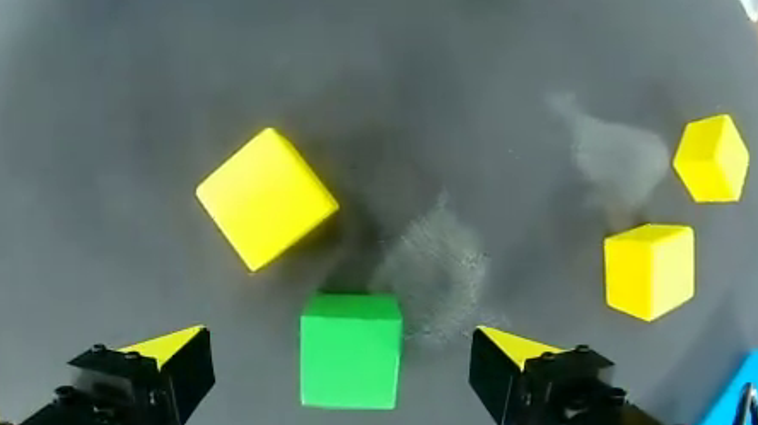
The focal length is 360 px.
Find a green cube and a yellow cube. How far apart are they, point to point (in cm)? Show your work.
Green cube: at (352, 333), depth ≈ 9.5 cm
Yellow cube: at (265, 197), depth ≈ 9.8 cm
Difference across the image ≈ 4.5 cm
Depth difference = 9.8 − 9.5 = 0.3 cm
Straight-line distance = √(difference across the image² + depth difference²) = √(4.5² + 0.3²) = 4.5 cm
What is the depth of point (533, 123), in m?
0.121
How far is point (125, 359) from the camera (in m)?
0.069
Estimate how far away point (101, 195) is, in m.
0.130
